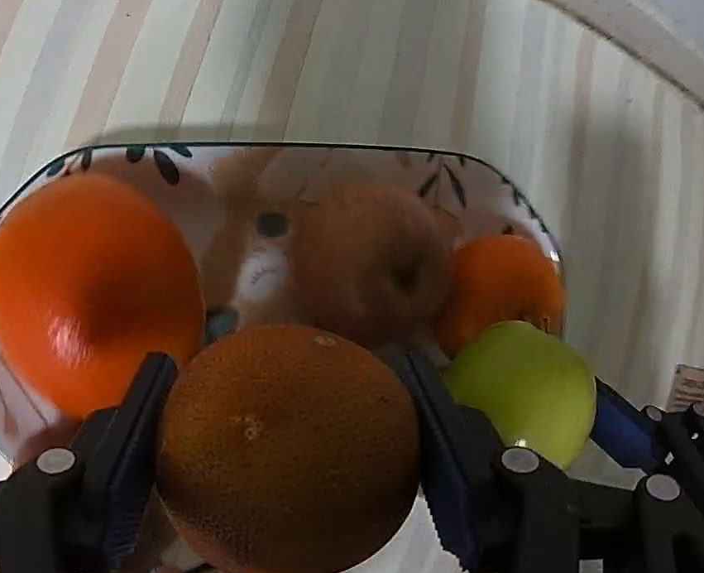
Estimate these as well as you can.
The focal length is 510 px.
| d_depth(the spot at pixel [430, 522], the spot at pixel [682, 437]) | 4.6 inches. |
| sensor-to-spot at pixel [208, 531] distance | 3.3 inches. |
| estimated 3D distance, the spot at pixel [208, 531] to the spot at pixel [213, 195] | 5.7 inches. |
| the spot at pixel [125, 161] camera range | 7.0 inches. |
| distance camera to the spot at pixel [210, 324] | 8.3 inches. |
| camera-to-spot at pixel [272, 146] distance | 7.6 inches. |
| the spot at pixel [213, 195] z-depth | 7.9 inches. |
